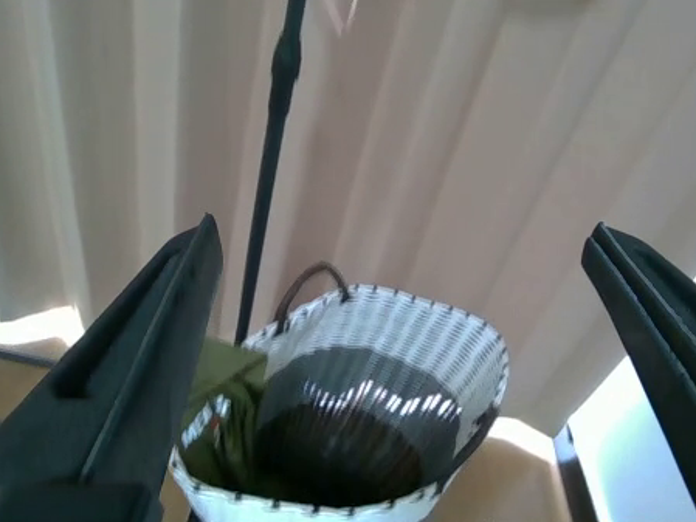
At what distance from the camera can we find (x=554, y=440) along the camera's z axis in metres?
1.183

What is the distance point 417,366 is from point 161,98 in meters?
0.621

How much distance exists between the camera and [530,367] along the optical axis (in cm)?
116.2

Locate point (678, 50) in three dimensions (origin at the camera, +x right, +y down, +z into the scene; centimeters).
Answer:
(49.8, -31.8, 73.0)

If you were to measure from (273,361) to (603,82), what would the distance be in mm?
672

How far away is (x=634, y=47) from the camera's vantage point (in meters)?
0.729

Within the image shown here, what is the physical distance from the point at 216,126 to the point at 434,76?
1.163 ft

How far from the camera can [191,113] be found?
31.66 inches

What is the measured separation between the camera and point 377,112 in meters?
0.791

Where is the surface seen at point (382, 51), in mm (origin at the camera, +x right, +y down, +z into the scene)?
(50, -307, 735)

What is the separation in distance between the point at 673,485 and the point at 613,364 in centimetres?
26.3

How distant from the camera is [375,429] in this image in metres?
0.942

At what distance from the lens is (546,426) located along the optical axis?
1212mm

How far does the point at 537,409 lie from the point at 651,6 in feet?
3.046

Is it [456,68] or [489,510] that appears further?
[489,510]

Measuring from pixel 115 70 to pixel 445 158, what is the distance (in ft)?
1.729

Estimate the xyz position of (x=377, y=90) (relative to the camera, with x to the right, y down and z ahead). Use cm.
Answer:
(4.6, -26.2, 77.0)

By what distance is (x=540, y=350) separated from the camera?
3.699ft

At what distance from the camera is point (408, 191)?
88.1cm

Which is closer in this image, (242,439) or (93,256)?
(242,439)
